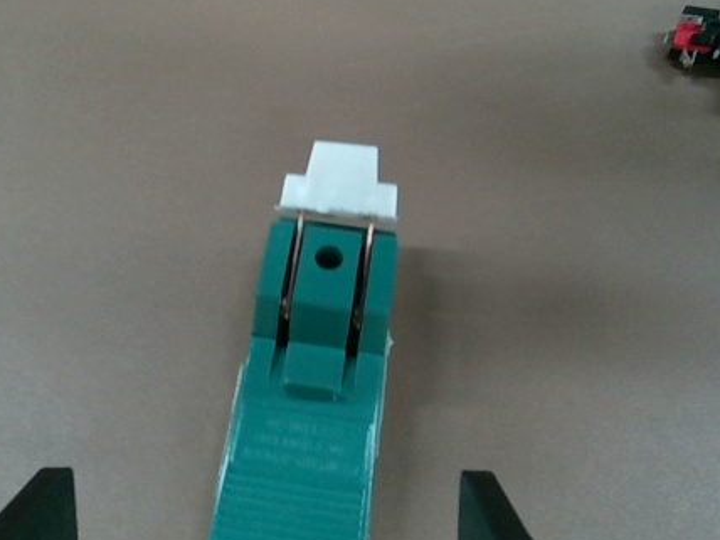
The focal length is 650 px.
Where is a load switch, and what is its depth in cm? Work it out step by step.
Location: (312, 421)
Edges: (240, 367), (384, 384)
Size in pixels = sqrt((384 - 240)^2 + (384 - 367)^2) = 145 px
True size: about 4.4 cm
Depth = focal length * true size / size in pixels = 650 * 4.4 / 145 = 19.7 cm
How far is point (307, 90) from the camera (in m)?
0.302
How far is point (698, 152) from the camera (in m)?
0.287
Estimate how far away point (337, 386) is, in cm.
19.1
